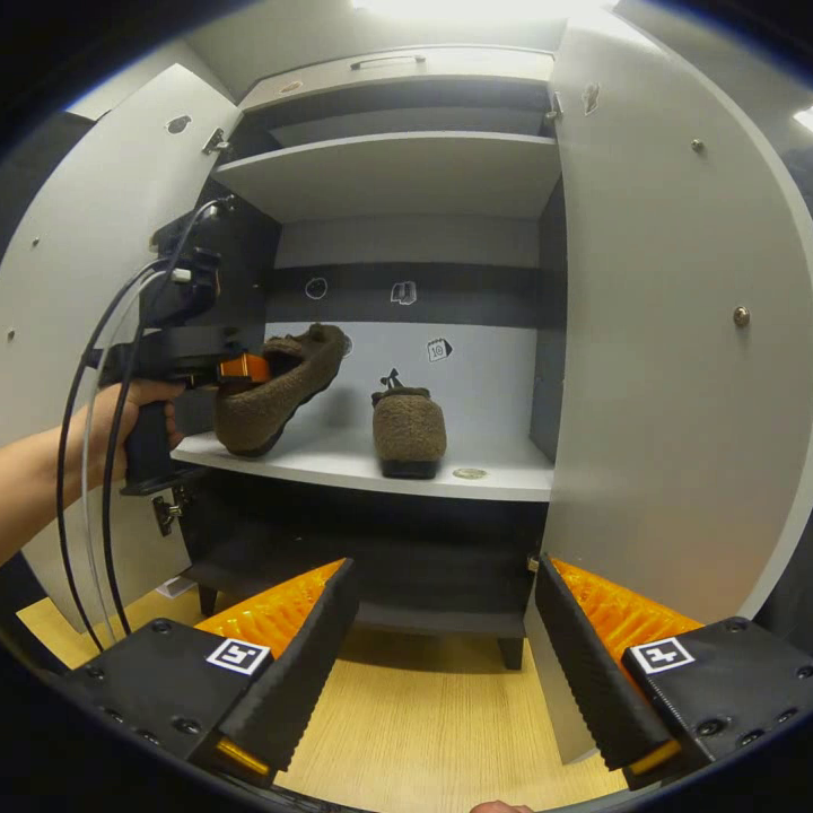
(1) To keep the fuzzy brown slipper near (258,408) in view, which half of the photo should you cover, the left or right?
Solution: right
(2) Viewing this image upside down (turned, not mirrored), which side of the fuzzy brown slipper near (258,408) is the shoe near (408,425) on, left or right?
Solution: left
